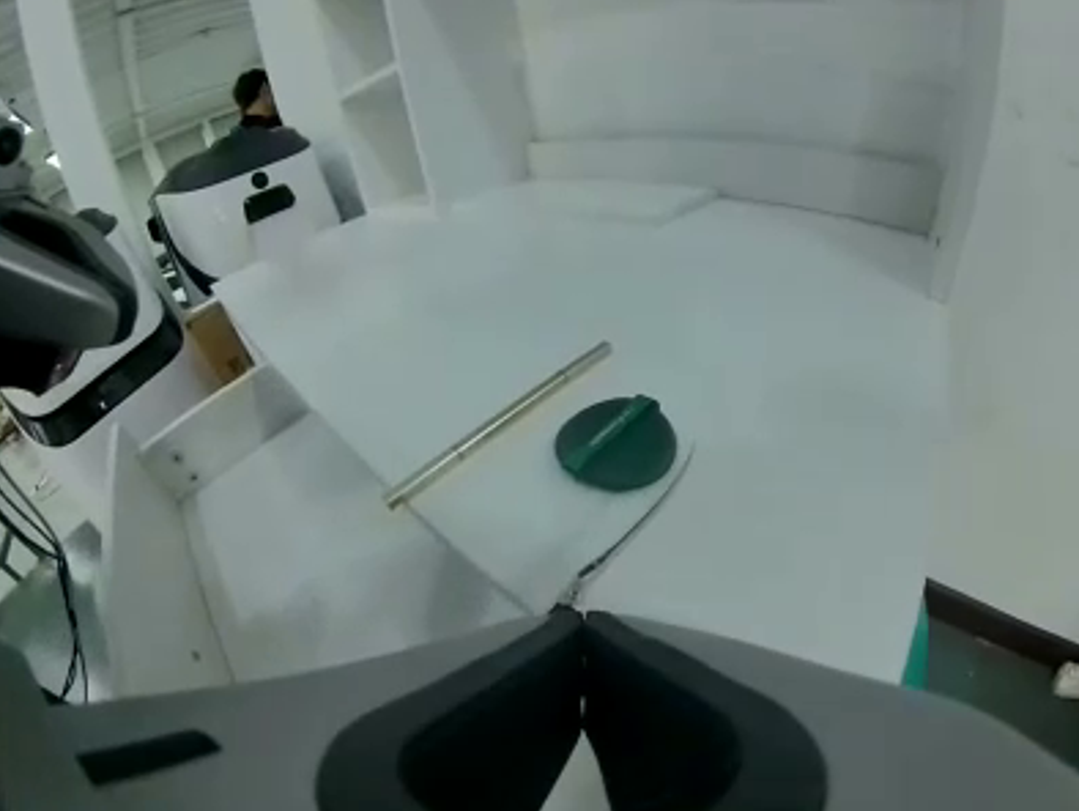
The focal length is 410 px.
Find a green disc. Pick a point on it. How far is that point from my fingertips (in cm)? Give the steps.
Where the fingertips would meet: at (556, 603), depth ≈ 10.7 cm
Green disc: at (617, 447), depth ≈ 17.9 cm
Forward = object depth − fingertip depth = 17.9 − 10.7 = 7.2 cm
Right of the fingertips ≈ 2.2 cm
Down from the fingertips ≈ -3.6 cm
Distance = √(forward² + right² + down²) = √(7.2² + 2.2² + (-3.6)²) = 8.3 cm
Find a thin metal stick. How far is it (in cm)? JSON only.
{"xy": [532, 398], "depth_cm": 22.5}
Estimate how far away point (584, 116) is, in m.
0.625
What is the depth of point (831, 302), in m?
0.286
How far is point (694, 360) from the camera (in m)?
0.243
